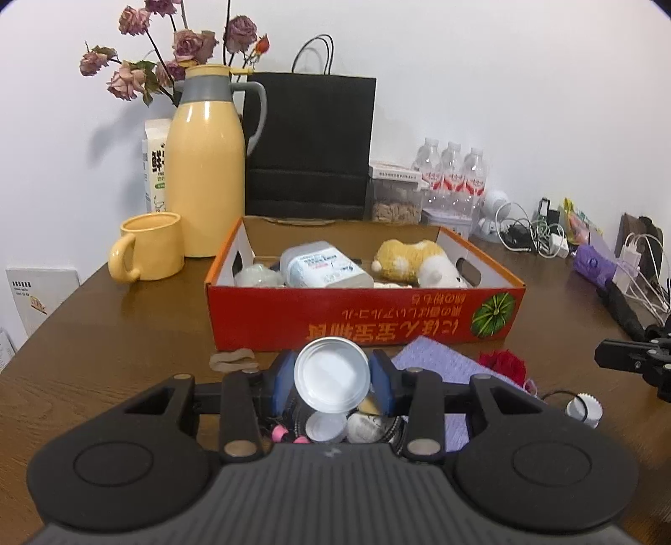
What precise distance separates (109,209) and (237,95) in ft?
1.482

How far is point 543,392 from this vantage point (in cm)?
24.9

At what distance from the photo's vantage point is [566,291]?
0.487 m

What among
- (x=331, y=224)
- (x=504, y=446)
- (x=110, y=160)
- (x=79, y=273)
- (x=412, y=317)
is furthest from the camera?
(x=79, y=273)

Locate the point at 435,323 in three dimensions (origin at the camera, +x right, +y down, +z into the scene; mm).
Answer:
(101, 44, 299)

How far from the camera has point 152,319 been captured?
314 mm

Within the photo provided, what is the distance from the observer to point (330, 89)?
52.0 cm

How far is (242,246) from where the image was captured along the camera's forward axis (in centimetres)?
41.1

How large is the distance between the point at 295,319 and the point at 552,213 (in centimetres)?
84.0

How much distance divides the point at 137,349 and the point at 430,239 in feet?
1.493

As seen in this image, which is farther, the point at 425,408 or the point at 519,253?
the point at 519,253

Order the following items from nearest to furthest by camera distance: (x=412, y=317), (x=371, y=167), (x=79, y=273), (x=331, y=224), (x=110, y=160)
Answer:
(x=412, y=317) < (x=331, y=224) < (x=371, y=167) < (x=110, y=160) < (x=79, y=273)

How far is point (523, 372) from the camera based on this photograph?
0.768ft

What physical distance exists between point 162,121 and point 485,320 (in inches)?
24.39

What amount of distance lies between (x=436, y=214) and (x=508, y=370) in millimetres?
463

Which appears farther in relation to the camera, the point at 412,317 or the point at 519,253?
the point at 519,253

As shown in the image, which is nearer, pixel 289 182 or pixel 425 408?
pixel 425 408

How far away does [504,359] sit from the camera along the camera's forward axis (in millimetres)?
247

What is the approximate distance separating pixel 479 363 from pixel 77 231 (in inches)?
39.00

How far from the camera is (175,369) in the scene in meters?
0.250

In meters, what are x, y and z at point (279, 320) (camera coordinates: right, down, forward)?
(-0.047, 0.035, 0.269)

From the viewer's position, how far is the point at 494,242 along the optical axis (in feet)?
2.392

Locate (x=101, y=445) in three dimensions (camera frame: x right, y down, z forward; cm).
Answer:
(-5.2, 3.7, 4.8)
